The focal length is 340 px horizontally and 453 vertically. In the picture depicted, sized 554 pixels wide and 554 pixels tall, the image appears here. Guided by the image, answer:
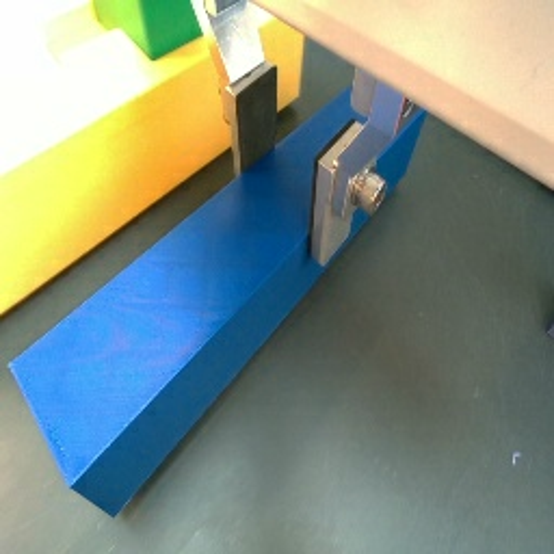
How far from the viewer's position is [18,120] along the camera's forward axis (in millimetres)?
144

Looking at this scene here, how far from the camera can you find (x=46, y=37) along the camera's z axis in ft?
0.607

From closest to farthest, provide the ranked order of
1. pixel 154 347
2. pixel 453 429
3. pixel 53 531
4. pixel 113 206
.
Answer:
1. pixel 154 347
2. pixel 53 531
3. pixel 453 429
4. pixel 113 206

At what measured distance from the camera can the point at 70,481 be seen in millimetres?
85

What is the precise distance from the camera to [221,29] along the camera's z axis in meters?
0.117

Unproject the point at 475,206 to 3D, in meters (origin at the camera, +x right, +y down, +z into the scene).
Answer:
(0.126, -0.032, 0.207)

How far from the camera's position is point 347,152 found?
107 mm

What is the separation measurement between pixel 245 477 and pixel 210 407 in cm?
2.6

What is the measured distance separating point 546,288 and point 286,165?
6.00 inches

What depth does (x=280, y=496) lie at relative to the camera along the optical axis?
0.132 metres

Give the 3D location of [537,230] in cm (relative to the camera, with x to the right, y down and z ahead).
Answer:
(16.0, -2.1, 20.0)

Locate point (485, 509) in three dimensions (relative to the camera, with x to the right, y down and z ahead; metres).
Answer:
(0.086, 0.070, 0.133)

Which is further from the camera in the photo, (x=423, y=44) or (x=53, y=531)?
(x=53, y=531)

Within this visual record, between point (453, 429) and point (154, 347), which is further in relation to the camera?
point (453, 429)

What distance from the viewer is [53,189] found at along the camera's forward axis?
5.78 inches

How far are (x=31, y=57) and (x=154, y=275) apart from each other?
0.405 ft

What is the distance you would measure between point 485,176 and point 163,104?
20.2cm

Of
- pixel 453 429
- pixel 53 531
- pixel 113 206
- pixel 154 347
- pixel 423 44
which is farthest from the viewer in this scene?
pixel 113 206

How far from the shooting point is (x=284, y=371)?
0.155m

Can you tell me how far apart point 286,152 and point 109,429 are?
10.9 cm

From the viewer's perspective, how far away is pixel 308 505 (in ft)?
0.431

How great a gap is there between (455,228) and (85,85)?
0.672 ft

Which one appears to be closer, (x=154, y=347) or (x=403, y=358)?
(x=154, y=347)
